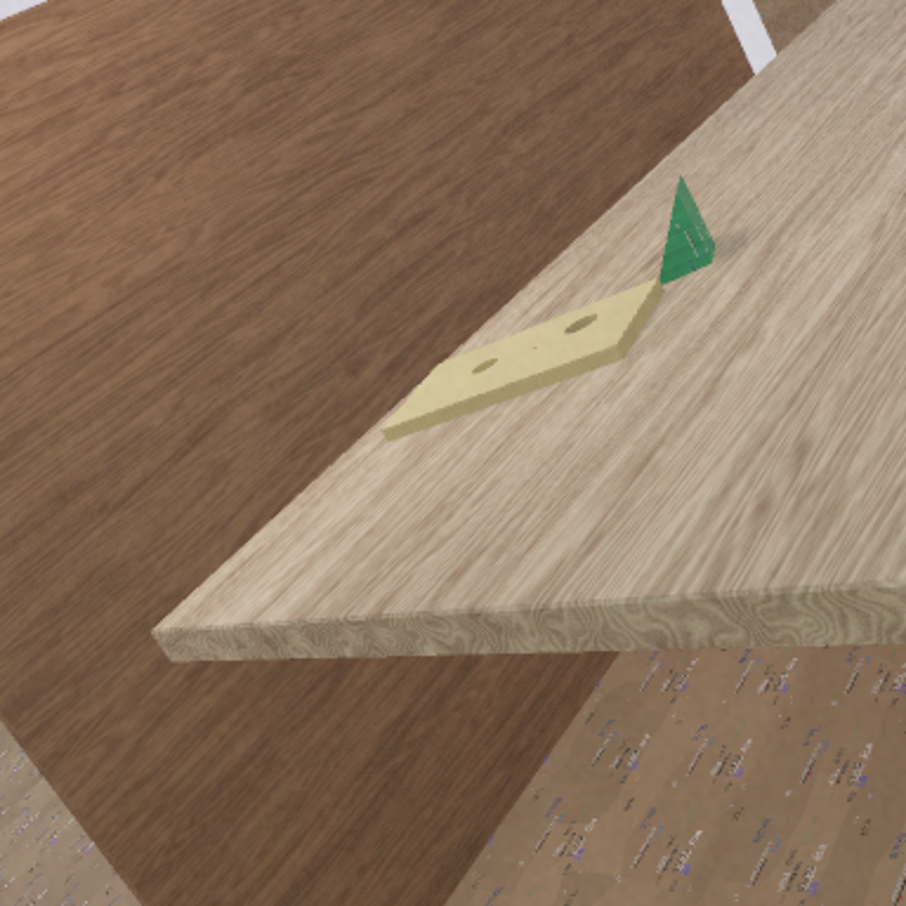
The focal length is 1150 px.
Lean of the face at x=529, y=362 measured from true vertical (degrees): 89
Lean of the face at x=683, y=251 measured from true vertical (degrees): 0
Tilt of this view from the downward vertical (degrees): 73
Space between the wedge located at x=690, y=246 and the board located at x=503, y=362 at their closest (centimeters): 1.7
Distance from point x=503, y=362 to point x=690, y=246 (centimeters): 16.6
